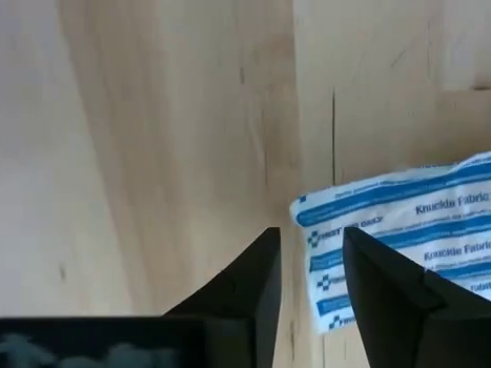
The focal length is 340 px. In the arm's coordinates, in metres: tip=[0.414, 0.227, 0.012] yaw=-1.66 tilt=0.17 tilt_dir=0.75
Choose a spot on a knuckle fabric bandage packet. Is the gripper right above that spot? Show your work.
Knuckle fabric bandage packet: at (468, 215)
Going straight down, the gripper lands at: (322, 231)
Gap right in the image ≈ 0.048 m
Gap up in the image ≈ 0.008 m
Image right, in the arm's axes = (cos(yaw), sin(yaw)) = (cos(-1.66), sin(-1.66)) = (-0.089, -0.996)
Image up, in the arm's axes = (-sin(yaw), cos(yaw)) = (0.996, -0.089)
Move = gap right × image right + gap up × image up = 0.048 × (-0.089, -0.996) + 0.008 × (0.996, -0.089) = (0.004, -0.049) m
Goal = tip + move = (0.414, 0.227) + (0.004, -0.049) = (0.418, 0.178) m
Distance to move = √(0.004² + (-0.049)²) = 0.049 m
Lined up (within 0.02 m)? 0.049 ≥ 0.02, so no
